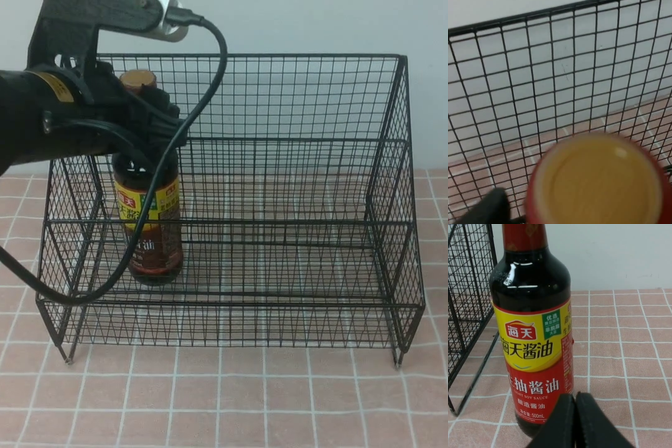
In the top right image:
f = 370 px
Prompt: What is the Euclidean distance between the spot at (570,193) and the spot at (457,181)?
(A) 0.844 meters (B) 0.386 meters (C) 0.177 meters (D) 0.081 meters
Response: B

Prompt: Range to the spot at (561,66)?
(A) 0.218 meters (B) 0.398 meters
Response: B

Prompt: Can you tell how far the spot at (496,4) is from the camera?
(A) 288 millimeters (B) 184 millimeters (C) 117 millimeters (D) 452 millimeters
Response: A

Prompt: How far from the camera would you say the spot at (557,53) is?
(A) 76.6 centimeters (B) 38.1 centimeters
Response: B

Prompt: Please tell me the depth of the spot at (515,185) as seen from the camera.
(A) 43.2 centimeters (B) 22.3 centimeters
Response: A

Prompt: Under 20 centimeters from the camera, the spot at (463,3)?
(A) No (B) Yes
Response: A

